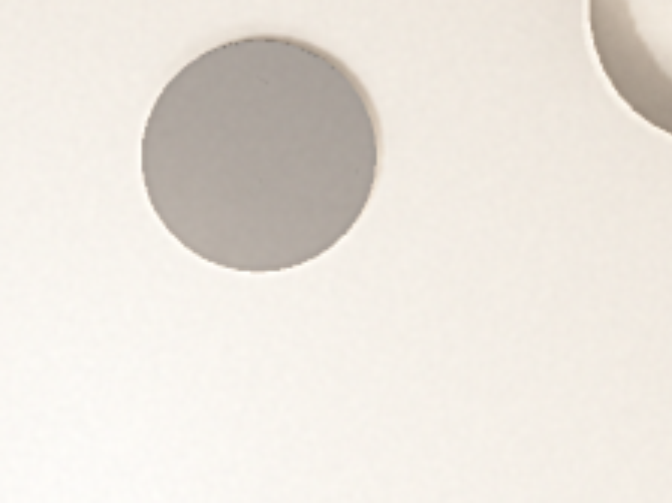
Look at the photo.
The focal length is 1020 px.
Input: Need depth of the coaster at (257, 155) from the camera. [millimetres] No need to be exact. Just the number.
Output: 389
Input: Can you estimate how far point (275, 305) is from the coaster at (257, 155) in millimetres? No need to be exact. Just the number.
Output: 63
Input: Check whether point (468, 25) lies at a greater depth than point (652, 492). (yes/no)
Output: no
